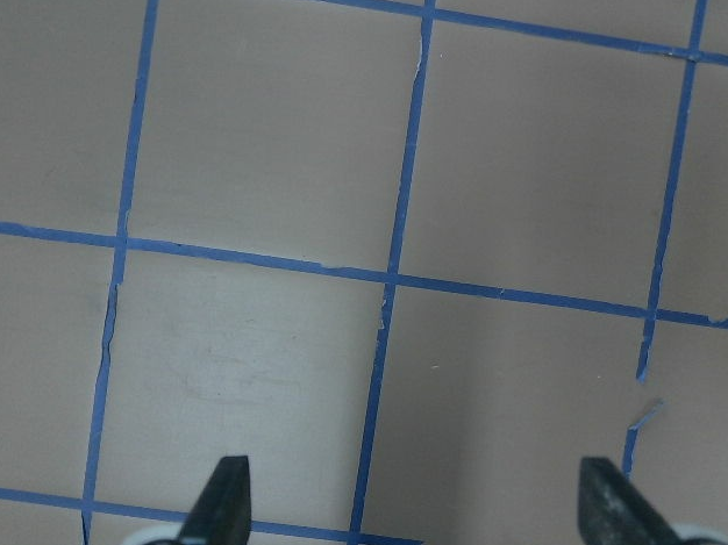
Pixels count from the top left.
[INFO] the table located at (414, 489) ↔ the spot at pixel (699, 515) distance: 27.2cm
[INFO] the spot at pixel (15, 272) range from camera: 47.6cm
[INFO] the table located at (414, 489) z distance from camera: 49.2cm
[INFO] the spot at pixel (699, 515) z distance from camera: 50.0cm
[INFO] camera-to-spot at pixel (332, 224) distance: 48.1cm
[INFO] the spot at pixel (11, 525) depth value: 48.4cm
